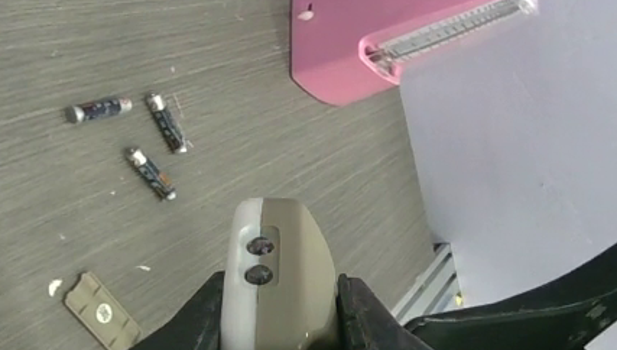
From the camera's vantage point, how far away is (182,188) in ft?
1.393

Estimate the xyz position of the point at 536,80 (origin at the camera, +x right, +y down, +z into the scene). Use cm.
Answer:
(25.1, -10.3, 69.9)

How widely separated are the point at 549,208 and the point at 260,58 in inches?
16.10

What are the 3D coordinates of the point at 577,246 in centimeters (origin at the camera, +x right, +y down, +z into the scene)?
(31.4, 8.4, 73.1)

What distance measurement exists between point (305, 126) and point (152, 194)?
0.656 ft

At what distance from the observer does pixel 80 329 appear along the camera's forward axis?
0.341 meters

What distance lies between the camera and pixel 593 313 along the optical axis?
236mm

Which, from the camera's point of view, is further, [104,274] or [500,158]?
[500,158]

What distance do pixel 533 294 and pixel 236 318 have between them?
0.541ft

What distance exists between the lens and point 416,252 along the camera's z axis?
2.432 ft

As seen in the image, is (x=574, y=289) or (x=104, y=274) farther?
(x=104, y=274)

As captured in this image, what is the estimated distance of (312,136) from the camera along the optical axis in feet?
1.881

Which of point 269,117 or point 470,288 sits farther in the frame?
point 470,288

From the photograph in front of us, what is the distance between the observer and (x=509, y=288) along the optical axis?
78.7 centimetres

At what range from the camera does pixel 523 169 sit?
2.407ft

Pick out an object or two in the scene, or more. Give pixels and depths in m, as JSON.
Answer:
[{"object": "pink wedge", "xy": [411, 26], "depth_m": 0.516}, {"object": "small tan plate", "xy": [101, 313], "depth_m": 0.353}]

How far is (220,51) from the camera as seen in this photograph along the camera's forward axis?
1.565 ft

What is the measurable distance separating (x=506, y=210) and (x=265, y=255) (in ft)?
2.253
